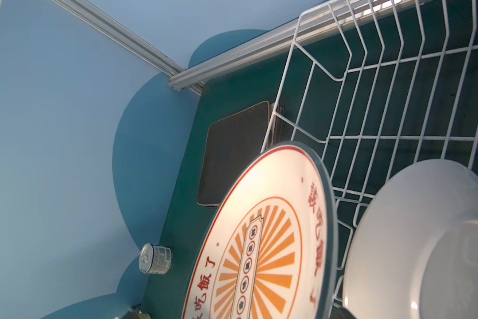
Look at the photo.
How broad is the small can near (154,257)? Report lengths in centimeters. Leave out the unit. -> 9.6
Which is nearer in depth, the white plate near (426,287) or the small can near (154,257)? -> white plate
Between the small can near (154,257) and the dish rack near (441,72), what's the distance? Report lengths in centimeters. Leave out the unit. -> 67.7
